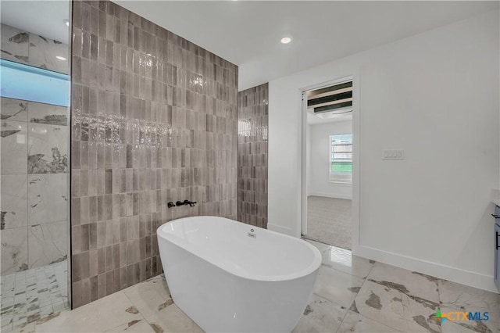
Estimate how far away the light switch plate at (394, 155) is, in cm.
244.3
